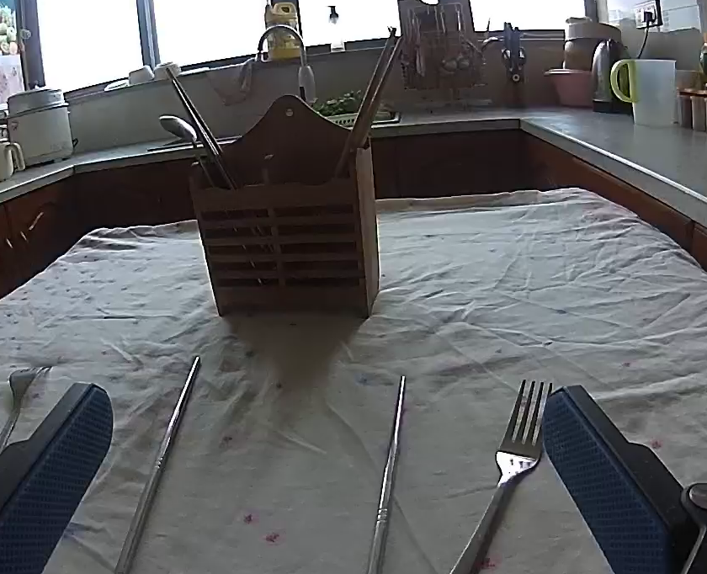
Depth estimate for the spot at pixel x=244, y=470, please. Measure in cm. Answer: roughly 27 cm
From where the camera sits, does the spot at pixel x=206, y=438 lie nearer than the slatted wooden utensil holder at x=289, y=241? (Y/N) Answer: Y
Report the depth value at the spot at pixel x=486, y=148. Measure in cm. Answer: roughly 138 cm
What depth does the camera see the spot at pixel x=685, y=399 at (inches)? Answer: roughly 11 in
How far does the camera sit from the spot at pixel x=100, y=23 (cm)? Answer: roughly 202 cm
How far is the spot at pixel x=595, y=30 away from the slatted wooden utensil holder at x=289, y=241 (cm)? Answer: roughly 157 cm
